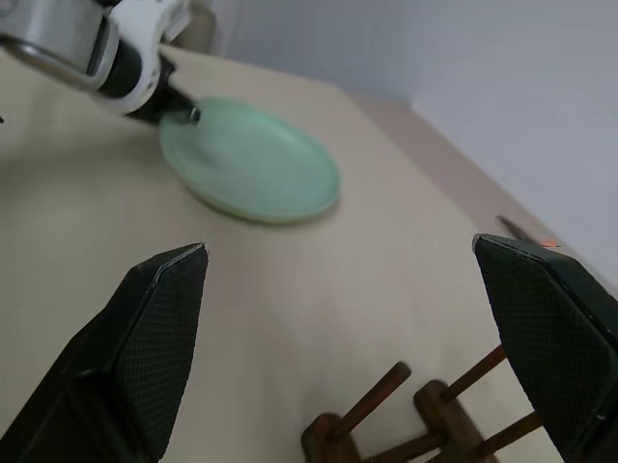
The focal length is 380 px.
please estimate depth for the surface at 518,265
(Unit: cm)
8.1 centimeters or so.
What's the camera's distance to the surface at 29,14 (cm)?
21.5 centimeters or so.
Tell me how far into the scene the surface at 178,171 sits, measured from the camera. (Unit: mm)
Estimated at 350 millimeters.
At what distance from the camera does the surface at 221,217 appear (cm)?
Estimated at 34.1 centimeters.
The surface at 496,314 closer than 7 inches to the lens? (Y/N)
Y
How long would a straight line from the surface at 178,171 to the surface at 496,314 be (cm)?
Best guess: 31.5 centimeters.
